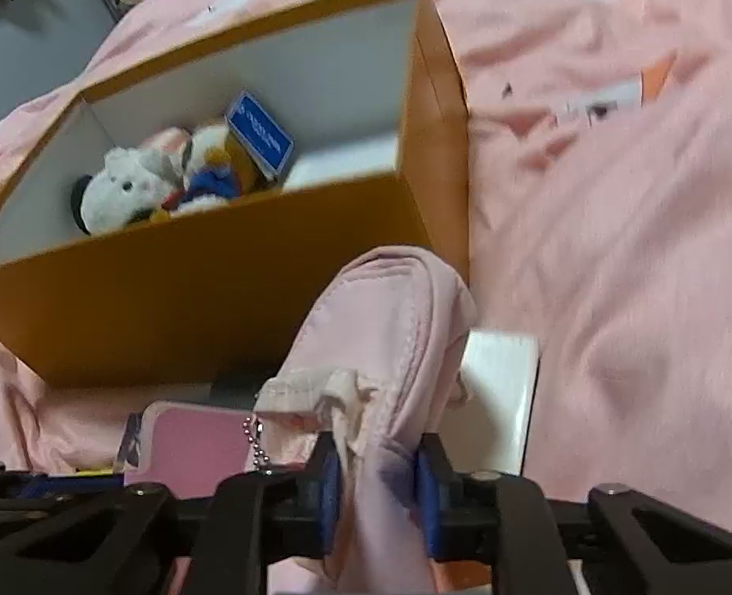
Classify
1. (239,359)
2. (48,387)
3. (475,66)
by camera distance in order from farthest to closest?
(475,66) > (48,387) > (239,359)

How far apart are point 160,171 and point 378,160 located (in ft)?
0.515

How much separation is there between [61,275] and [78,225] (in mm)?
172

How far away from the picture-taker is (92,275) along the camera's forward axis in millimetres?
264

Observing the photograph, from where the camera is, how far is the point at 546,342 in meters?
0.214

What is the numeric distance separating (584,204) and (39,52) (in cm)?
198.4

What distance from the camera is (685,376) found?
139mm

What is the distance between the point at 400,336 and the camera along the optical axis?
13.9 cm

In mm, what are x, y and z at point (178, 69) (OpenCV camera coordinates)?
(-143, -174, 406)

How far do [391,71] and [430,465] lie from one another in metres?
0.341

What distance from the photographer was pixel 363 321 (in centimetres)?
14.9

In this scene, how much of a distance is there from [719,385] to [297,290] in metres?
0.176

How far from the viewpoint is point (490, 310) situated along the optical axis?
0.266m

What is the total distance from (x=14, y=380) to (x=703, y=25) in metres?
0.588

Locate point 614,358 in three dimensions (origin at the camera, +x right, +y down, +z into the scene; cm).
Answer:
(7.8, 1.9, 17.2)

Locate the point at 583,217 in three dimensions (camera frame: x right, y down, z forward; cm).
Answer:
(9.0, -3.4, 23.1)

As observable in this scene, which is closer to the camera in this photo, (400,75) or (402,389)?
(402,389)

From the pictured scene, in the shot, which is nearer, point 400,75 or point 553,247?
point 553,247

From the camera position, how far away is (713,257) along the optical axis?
16.1 centimetres

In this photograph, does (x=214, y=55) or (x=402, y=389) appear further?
(x=214, y=55)

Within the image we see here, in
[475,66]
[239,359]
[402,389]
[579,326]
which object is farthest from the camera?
[475,66]

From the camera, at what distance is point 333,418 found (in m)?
0.133

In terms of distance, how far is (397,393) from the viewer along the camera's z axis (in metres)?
0.130
